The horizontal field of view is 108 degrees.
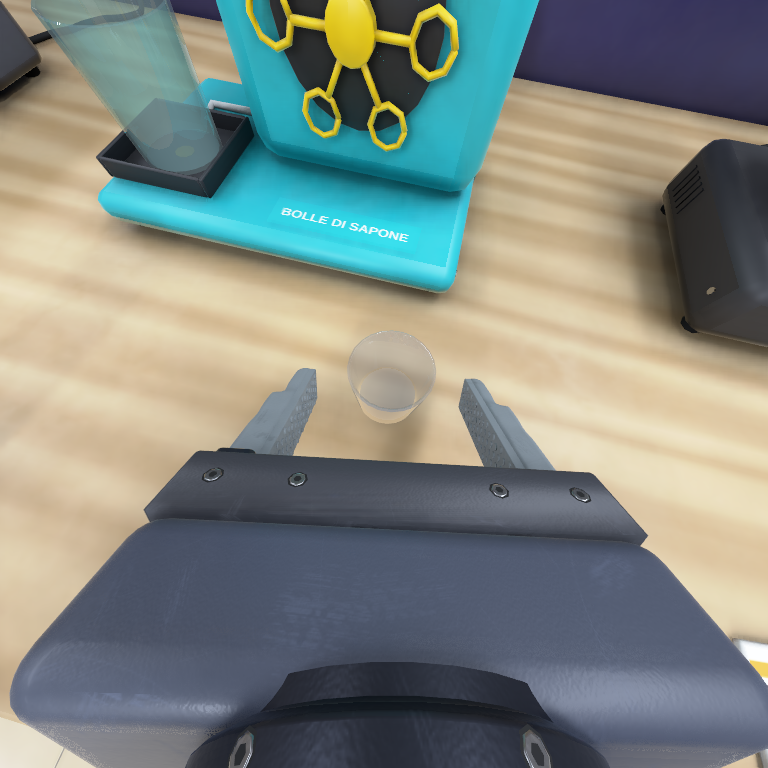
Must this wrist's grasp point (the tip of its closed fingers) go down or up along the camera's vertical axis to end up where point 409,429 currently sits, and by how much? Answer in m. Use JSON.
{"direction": "down", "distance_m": 0.029}

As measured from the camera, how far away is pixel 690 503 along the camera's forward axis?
0.18 meters

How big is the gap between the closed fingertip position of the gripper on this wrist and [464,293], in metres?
0.13

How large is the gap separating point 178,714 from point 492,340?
0.23 meters

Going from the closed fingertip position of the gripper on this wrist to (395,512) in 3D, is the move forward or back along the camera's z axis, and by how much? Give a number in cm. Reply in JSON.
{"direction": "back", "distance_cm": 10.2}

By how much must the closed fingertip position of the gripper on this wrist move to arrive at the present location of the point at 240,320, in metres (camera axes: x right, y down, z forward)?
(-0.117, -0.053, 0.056)

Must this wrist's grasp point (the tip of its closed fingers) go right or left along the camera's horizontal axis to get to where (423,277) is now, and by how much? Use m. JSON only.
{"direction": "right", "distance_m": 0.027}

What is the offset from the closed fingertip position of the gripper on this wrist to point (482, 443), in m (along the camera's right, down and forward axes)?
(0.042, 0.025, -0.037)

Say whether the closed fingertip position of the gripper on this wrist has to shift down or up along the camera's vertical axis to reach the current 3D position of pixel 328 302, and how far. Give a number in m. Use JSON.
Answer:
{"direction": "up", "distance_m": 0.070}

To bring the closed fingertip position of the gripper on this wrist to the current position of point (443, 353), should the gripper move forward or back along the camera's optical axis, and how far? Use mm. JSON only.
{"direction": "forward", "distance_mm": 54}

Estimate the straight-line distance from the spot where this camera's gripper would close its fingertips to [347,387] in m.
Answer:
0.05

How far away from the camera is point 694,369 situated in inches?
8.77

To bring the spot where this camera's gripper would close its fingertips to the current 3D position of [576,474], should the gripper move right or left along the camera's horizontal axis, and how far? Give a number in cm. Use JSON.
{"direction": "right", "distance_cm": 5.0}

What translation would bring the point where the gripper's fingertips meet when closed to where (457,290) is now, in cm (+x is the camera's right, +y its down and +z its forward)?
(6.1, -8.4, 7.7)

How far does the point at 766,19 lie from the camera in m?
0.30

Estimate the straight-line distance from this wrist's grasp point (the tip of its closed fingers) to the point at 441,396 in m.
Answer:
0.06

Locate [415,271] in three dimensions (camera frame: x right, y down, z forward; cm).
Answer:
(2.4, -8.6, 21.1)

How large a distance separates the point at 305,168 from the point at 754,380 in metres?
0.41

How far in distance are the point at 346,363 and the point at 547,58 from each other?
1.611 feet

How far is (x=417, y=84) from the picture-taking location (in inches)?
6.71
